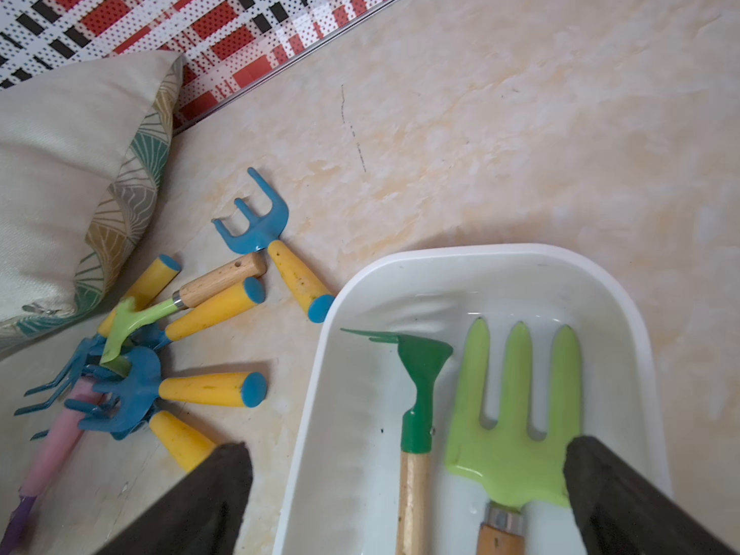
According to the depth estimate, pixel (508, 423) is 20 cm from the camera.
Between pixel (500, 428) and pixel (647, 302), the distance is 12 cm.
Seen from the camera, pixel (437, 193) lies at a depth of 30 cm.
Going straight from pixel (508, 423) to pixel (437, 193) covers 19 cm.
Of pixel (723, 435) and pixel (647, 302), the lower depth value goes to pixel (723, 435).
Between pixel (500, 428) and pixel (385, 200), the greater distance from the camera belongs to pixel (385, 200).
